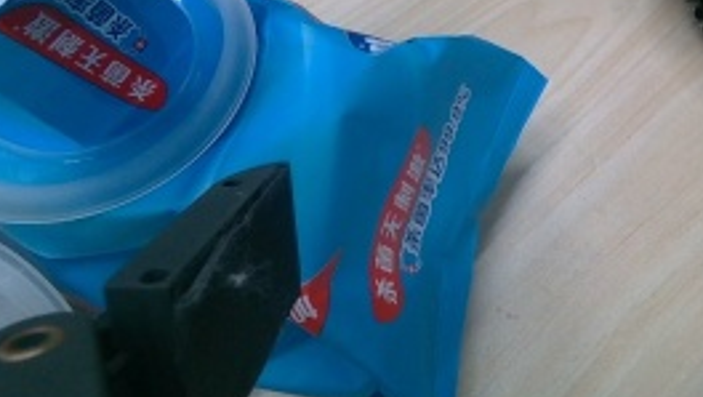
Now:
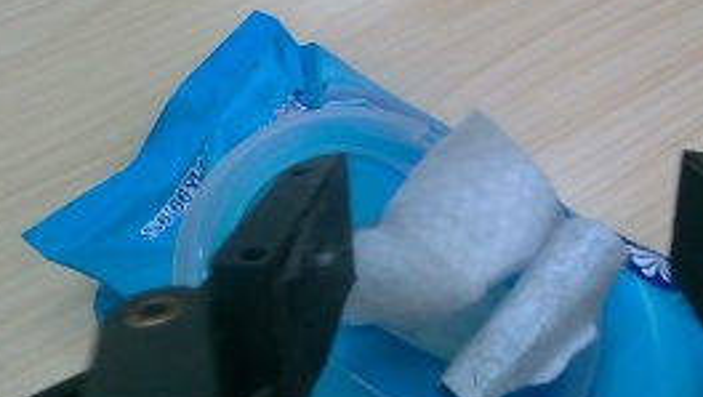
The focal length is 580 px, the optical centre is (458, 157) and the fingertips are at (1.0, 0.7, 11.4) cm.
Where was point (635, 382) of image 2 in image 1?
[281, 106]
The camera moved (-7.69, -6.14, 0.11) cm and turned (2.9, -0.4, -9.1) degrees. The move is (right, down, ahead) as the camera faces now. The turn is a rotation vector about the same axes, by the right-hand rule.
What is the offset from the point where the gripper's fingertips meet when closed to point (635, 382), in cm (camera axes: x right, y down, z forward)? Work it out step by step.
Same point in image 1: (281, 106)
Lens distortion: small
Without the rotation = (281, 106) rotated by (-2.9, 0.4, 9.1) degrees = (294, 109)
Parallax in x = 294 - 635 = -341 px
Pixels from centre = 294 - 458 = -164 px
Depth = (focal length * move right - pixels from centre * move ahead) / parallax = (580 * (-7.69) - (-164) * 0.11) / (-341) = (-4460.2 - (-18.04)) / (-341) = -4442.16 / (-341) = 13.0 cm
Right of the camera = (x - centre x) * depth / focal length = (635 - 458) * 13.0 / 580 = 4.0 cm
Down from the camera = (y - centre y) * depth / focal length = (382 - 157) * 13.0 / 580 = 5.0 cm
Offset = (right, down, depth) - fingertips = (4.0, 5.0, 13.0) - (1.0, 0.7, 11.4) = (3.0, 4.3, 1.6) cm
Between the fingers? no
